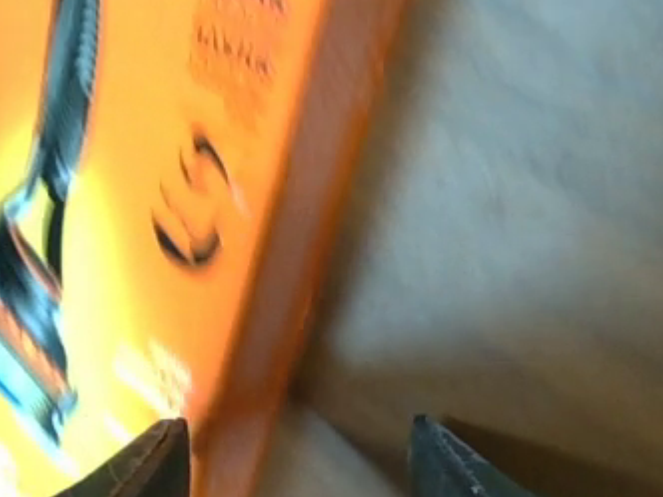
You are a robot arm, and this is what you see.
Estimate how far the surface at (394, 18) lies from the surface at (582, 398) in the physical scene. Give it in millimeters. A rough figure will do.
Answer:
~72 millimetres
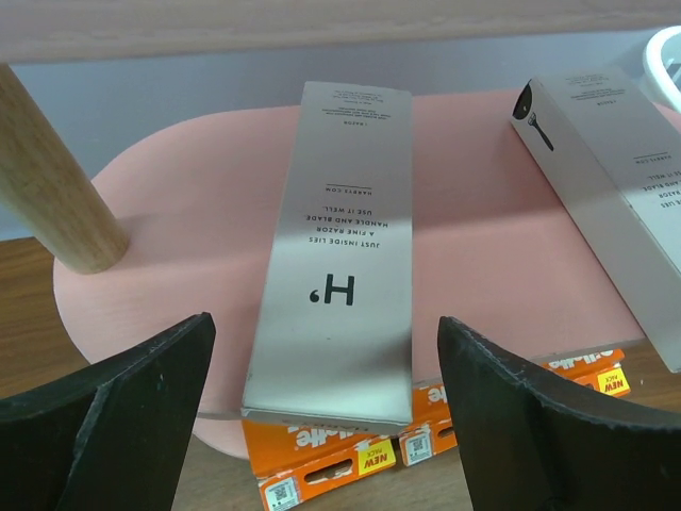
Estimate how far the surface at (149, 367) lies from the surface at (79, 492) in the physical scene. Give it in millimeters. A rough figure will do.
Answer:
~31 millimetres
